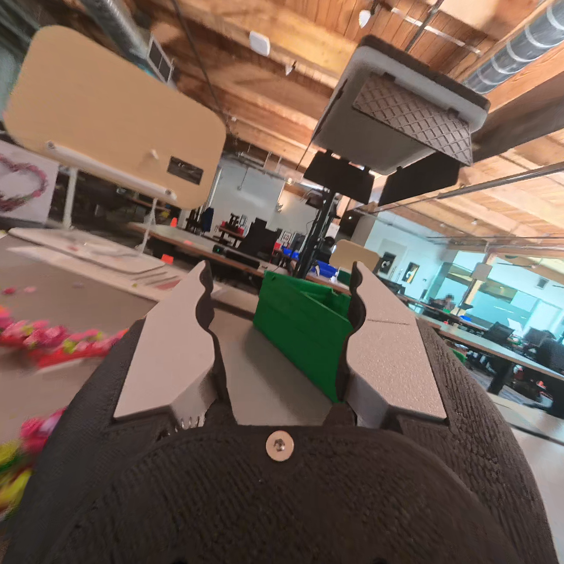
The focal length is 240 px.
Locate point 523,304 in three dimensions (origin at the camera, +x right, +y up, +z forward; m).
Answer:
(5.074, -0.478, 4.964)

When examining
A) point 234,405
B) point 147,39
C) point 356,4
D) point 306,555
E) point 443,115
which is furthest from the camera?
point 147,39

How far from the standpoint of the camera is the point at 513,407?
2.128 ft

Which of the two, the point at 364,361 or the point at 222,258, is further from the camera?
the point at 222,258

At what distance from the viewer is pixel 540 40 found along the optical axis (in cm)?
142.7

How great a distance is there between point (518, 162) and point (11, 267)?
5411 millimetres

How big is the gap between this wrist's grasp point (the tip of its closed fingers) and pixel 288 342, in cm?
23.3

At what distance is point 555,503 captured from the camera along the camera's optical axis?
0.28 meters

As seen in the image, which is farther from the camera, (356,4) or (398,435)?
(356,4)

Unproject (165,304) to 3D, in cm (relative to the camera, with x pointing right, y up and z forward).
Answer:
(-4.8, -0.9, 9.7)

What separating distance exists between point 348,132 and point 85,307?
1.673 ft

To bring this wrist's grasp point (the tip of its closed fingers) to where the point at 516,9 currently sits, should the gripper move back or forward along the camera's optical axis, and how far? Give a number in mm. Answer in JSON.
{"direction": "forward", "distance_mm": 1610}

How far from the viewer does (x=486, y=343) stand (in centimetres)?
207.3

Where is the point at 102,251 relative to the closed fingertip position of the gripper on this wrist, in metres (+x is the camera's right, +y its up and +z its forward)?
(-0.362, 0.047, 0.324)

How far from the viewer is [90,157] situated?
44.4 centimetres

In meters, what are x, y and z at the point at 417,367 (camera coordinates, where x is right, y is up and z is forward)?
(0.041, -0.026, 0.071)

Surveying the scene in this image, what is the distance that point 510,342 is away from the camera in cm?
426.0

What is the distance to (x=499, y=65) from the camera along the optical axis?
166.9 centimetres

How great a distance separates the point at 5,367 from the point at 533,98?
327.9 centimetres

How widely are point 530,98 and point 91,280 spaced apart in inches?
127.59

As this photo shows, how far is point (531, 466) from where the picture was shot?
1.166 feet

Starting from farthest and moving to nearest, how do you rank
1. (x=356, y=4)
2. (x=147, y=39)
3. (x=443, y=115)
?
(x=147, y=39)
(x=356, y=4)
(x=443, y=115)

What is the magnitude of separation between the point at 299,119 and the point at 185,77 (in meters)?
2.39

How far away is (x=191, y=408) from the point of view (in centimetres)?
6.6

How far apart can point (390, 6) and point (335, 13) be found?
0.60m

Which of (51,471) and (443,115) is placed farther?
(443,115)

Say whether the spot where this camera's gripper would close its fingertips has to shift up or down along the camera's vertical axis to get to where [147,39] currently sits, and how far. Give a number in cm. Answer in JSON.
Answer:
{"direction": "up", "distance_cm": 331.6}
